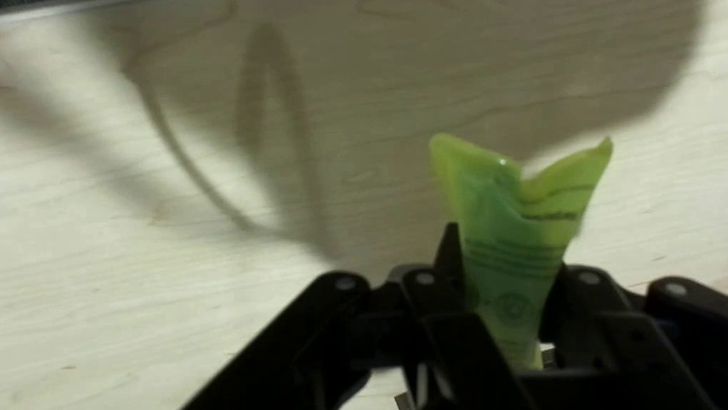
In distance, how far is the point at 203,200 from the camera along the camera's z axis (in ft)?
0.84

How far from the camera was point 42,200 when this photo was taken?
0.825ft

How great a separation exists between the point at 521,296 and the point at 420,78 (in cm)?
12.4

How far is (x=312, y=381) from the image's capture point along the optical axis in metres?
0.10

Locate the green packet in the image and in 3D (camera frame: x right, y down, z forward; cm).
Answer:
(518, 222), at (4.2, 0.5, 13.8)

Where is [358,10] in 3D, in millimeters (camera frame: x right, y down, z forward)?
(-2, -80, 215)

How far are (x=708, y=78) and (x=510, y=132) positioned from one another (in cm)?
9.9

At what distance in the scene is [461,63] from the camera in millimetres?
230

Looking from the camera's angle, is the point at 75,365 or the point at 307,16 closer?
the point at 307,16

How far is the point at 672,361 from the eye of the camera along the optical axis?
8.8 cm

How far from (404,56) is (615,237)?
164 mm

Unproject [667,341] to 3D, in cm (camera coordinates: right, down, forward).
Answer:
(5.6, 2.5, 9.3)

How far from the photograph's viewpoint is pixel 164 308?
29.2cm

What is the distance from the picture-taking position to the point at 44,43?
214mm

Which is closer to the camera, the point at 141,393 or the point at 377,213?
the point at 377,213

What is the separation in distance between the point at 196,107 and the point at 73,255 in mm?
105

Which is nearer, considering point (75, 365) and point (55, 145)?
point (55, 145)

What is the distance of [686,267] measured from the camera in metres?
0.31
